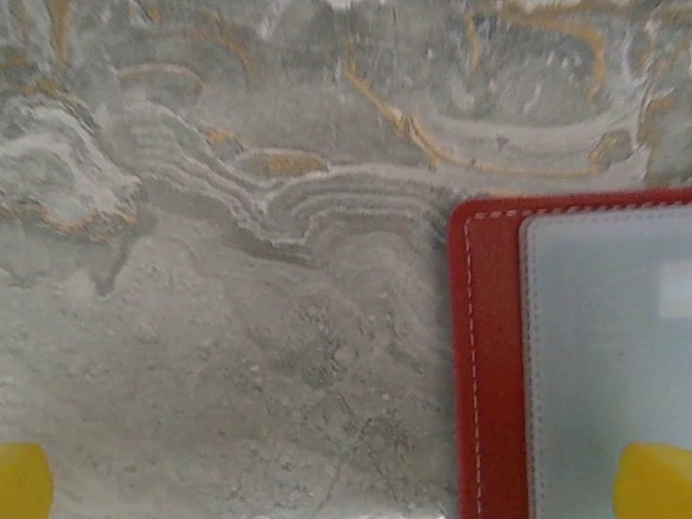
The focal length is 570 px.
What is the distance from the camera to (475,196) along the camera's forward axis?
4.43 inches

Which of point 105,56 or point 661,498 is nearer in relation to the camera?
point 661,498

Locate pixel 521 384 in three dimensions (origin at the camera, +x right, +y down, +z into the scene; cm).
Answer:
(3.3, 2.4, 10.9)

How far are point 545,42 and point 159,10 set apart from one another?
0.247ft

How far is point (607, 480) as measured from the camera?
111 mm

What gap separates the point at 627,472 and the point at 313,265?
6.4 centimetres

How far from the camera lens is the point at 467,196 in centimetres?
11.3

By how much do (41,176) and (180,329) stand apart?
0.040 m

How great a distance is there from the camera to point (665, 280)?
0.359ft

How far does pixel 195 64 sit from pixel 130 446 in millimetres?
76

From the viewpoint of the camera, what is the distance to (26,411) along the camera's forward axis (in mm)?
108

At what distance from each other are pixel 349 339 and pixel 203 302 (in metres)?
0.030

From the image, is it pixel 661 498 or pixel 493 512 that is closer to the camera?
pixel 661 498

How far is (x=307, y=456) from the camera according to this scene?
113 millimetres

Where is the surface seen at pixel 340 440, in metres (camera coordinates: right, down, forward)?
(-0.001, 0.036, 0.113)

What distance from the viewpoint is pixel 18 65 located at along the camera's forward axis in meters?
0.106

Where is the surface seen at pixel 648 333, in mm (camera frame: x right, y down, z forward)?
(58, 14, 111)

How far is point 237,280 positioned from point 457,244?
43 millimetres

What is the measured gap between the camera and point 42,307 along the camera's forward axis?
0.354 ft

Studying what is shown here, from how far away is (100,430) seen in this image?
110 mm
